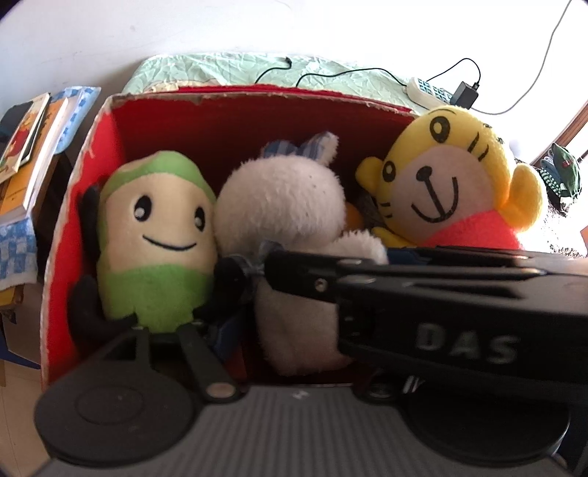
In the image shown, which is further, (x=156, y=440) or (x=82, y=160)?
(x=82, y=160)

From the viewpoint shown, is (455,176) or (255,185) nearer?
(255,185)

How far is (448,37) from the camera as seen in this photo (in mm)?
466

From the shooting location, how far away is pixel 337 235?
0.463 ft

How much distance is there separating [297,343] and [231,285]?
0.04 meters

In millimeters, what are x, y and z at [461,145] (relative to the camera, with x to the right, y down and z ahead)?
(101, -63, 145)

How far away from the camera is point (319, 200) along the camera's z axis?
0.13m

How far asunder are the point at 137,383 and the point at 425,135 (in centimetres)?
20.3

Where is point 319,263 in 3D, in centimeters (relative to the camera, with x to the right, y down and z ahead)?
(0.6, 0.7, 10.0)

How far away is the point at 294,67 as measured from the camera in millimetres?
453

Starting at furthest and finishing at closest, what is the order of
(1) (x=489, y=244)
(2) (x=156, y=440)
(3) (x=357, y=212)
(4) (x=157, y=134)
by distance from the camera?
(3) (x=357, y=212)
(4) (x=157, y=134)
(1) (x=489, y=244)
(2) (x=156, y=440)

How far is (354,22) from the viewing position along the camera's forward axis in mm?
432

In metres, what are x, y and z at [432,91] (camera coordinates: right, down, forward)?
(0.293, -0.348, 0.497)

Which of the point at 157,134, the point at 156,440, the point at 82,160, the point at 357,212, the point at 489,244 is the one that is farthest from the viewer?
the point at 357,212

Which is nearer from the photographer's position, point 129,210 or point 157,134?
point 129,210

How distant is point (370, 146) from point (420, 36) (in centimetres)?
53.4

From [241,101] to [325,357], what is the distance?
165mm

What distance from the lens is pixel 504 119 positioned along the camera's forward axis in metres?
0.74

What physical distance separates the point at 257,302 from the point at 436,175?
13.5cm

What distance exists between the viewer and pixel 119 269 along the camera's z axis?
104mm

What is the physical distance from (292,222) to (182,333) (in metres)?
0.07

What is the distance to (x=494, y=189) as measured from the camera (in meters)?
0.14

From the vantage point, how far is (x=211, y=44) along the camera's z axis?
41.8 cm
